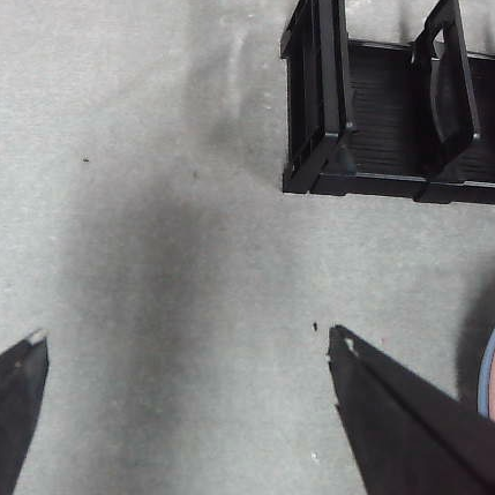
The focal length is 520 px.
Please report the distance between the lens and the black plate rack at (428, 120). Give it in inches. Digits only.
14.2
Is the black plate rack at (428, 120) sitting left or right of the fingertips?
right
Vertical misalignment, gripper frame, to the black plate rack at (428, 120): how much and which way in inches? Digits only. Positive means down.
-0.3
